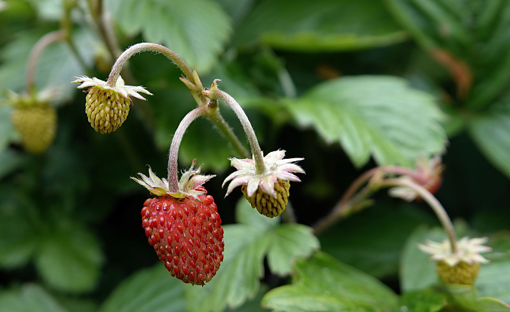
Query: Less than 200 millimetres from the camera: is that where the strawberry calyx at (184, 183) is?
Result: yes
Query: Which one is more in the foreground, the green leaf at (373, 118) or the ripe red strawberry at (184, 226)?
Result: ripe red strawberry
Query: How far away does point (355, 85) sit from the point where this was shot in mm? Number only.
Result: 169
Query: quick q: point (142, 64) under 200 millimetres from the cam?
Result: yes
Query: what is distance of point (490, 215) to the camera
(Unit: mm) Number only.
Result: 171
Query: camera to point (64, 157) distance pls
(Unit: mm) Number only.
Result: 182
